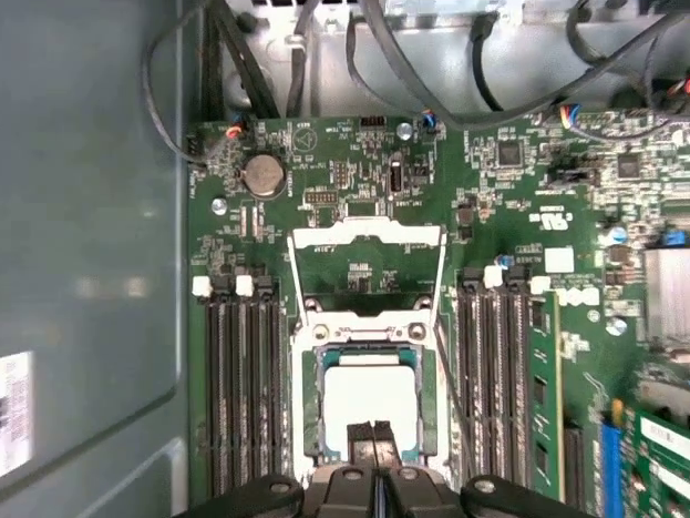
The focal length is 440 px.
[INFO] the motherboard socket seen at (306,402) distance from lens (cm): 21.6
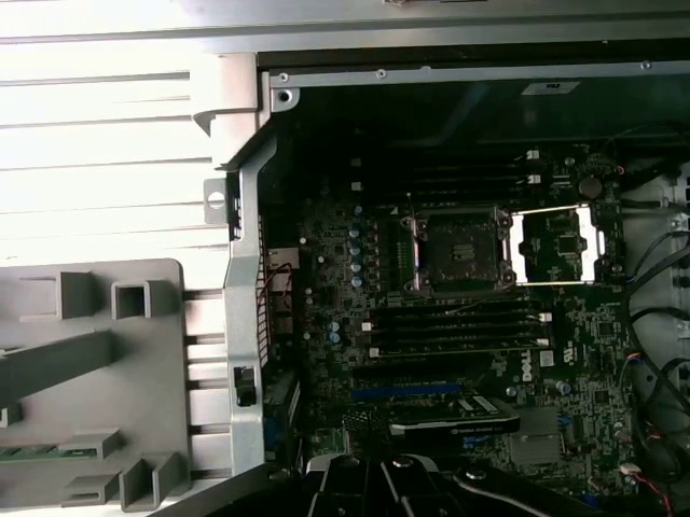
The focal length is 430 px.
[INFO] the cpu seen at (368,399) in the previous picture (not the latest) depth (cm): 20.7
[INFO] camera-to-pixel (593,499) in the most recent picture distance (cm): 35.9
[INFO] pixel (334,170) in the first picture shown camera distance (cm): 22.2
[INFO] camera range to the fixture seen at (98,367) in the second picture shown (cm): 35.5
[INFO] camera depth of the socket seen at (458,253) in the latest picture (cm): 36.3
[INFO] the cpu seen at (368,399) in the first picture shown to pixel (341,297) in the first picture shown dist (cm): 5.0
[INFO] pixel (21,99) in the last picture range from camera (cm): 38.3
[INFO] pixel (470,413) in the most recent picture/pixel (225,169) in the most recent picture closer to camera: pixel (225,169) in the most recent picture
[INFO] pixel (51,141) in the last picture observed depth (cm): 38.2
